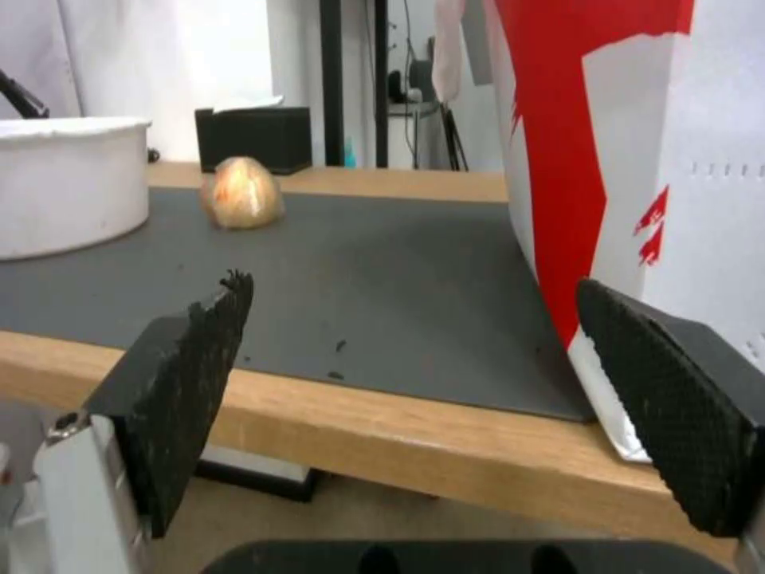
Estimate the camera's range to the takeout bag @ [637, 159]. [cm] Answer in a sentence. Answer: In camera coordinates, the takeout bag @ [637, 159] has a depth of 15.9 cm.
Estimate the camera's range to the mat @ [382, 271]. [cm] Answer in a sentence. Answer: In camera coordinates, the mat @ [382, 271] has a depth of 37.1 cm.
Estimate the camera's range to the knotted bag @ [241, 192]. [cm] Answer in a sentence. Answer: In camera coordinates, the knotted bag @ [241, 192] has a depth of 44.6 cm.
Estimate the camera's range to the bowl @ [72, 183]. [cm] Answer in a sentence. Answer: In camera coordinates, the bowl @ [72, 183] has a depth of 38.0 cm.
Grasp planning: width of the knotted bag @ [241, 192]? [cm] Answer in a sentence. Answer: To fit around the knotted bag @ [241, 192], the fingers should spread 9.1 cm.
